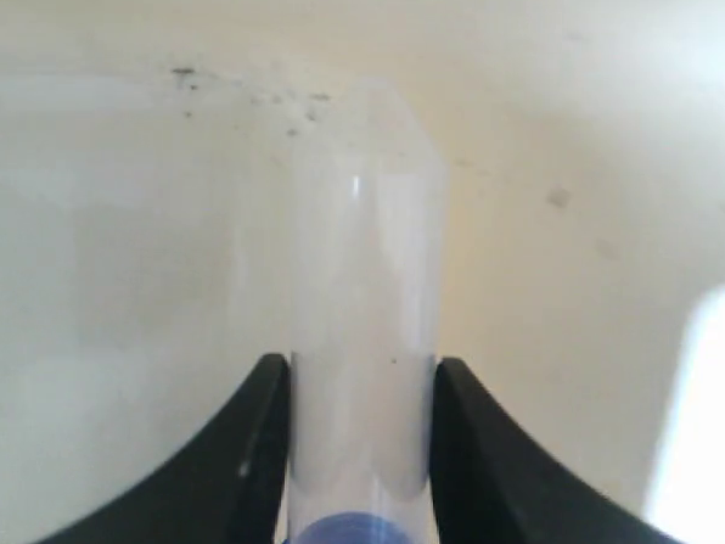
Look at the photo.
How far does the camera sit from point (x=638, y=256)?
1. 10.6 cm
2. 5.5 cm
1
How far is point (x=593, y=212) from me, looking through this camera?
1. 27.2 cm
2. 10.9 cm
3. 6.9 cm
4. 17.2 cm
2
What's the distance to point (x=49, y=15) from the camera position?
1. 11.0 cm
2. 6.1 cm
1
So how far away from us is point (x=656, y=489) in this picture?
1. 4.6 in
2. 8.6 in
1
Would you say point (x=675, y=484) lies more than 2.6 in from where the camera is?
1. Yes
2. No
1
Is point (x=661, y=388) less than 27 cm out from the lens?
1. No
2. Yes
2
